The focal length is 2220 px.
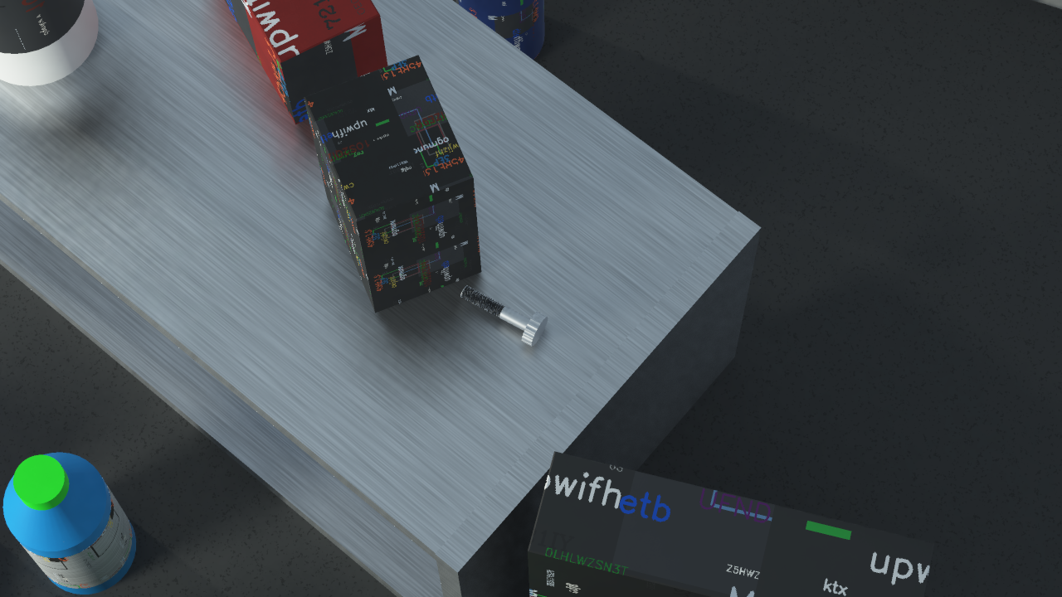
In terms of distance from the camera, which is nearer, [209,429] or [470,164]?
[470,164]

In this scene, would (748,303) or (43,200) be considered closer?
(43,200)

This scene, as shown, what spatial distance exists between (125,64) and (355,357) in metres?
0.236

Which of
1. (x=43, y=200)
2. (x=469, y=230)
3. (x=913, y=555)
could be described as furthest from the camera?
(x=43, y=200)

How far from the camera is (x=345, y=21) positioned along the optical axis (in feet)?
4.082

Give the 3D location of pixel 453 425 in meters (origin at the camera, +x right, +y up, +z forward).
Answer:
(-0.043, -0.071, 1.235)

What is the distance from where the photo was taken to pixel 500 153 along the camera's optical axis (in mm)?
1298

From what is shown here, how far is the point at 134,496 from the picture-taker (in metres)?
1.441

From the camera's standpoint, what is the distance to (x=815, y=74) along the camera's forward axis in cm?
155.2

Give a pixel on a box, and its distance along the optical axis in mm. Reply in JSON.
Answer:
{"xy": [397, 182], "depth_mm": 1151}

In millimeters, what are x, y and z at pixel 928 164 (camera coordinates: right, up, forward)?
(273, 92, 1524)

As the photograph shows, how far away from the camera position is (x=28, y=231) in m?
1.496

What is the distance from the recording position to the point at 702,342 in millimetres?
1352

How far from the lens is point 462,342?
1254mm

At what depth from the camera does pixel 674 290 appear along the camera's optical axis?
1263mm

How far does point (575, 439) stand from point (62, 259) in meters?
0.437

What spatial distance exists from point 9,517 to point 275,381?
205 millimetres

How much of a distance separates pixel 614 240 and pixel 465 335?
10.3 centimetres

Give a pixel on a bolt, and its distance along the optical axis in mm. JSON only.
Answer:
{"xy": [509, 315], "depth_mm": 1245}
